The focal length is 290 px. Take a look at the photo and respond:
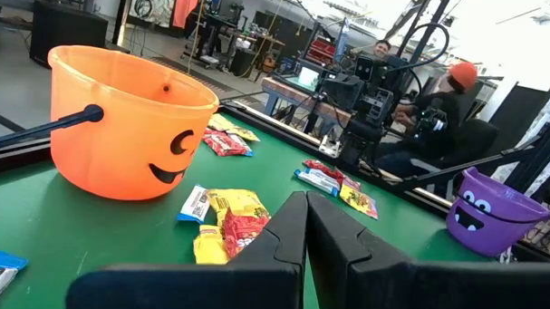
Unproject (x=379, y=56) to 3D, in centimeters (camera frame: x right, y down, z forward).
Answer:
(23.4, -21.9, 65.2)

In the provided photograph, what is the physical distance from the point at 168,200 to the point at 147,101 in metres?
0.149

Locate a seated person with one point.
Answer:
(442, 98)

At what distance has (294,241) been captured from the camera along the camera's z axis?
6.7 centimetres

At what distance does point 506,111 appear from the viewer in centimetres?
350.7

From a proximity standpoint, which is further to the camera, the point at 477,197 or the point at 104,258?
the point at 477,197

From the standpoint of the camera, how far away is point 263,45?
210.33 inches

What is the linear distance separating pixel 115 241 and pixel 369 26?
17.558 feet

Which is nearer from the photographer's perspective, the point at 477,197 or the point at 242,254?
the point at 242,254

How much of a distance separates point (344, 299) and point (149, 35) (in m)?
5.913

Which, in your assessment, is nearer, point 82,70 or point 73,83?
point 73,83

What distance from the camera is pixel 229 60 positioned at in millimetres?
5471

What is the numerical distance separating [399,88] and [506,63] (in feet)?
17.606

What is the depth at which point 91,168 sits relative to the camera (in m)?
0.296

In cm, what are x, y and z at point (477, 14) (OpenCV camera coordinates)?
(322.3, -223.0, 454.8)

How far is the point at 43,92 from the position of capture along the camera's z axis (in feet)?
8.275

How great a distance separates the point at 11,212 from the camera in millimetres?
270

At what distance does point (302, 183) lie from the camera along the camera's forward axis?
1.905 ft
